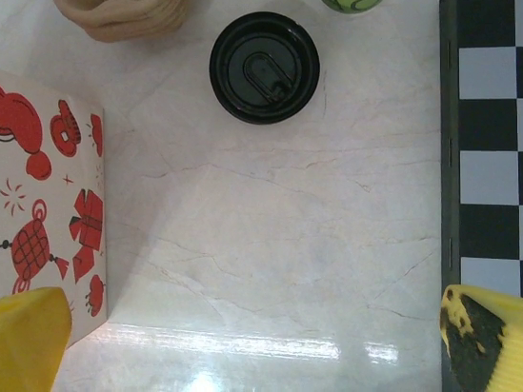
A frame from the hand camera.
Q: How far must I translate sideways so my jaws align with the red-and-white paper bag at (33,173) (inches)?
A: Left: 5.8 inches.
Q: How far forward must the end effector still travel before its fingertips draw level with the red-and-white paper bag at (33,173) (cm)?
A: 15.4 centimetres.
